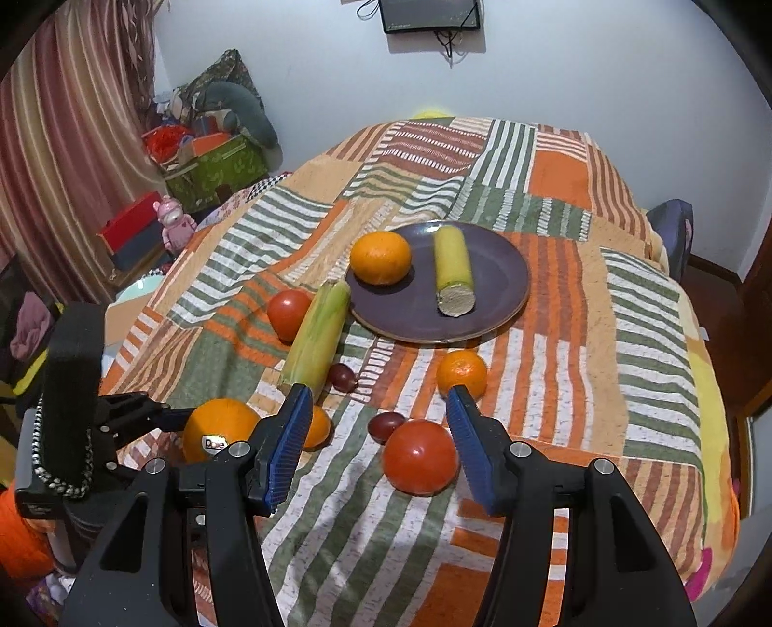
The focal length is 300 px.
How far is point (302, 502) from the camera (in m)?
0.159
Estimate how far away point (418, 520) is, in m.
0.143
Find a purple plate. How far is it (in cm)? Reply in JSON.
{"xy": [403, 310], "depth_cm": 27.9}
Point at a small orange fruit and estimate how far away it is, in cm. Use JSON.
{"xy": [381, 257], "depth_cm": 28.7}
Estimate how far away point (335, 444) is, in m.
0.198
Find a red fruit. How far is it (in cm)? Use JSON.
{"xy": [288, 307], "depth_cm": 26.5}
